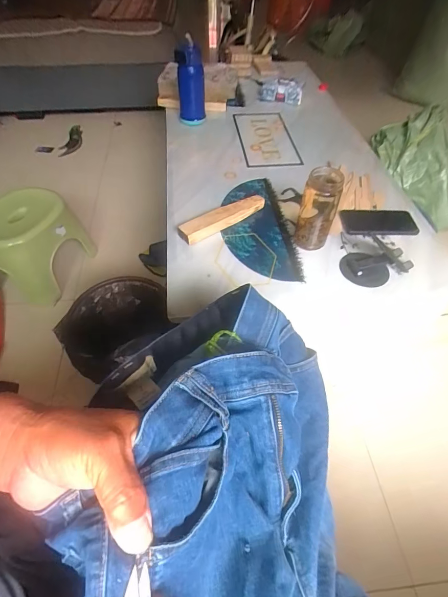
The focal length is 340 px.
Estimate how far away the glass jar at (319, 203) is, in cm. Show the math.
Opposite edges: (329, 166), (306, 250)
True size across the view ≈ 17.5 cm
Size in the image = sqrt((329 - 306)^2 + (250 - 166)^2) = 87 px
Depth = focal length * true size / size in the image = 340 * 17.5 / 87 = 68.4 cm
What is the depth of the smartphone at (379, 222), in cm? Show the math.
Opposite edges: (341, 224), (417, 225)
True size across the view ≈ 17.2 cm
Size in the image = sqrt((417 - 341)^2 + (225 - 224)^2) = 76 px
Depth = focal length * true size / size in the image = 340 * 17.2 / 76 = 76.9 cm
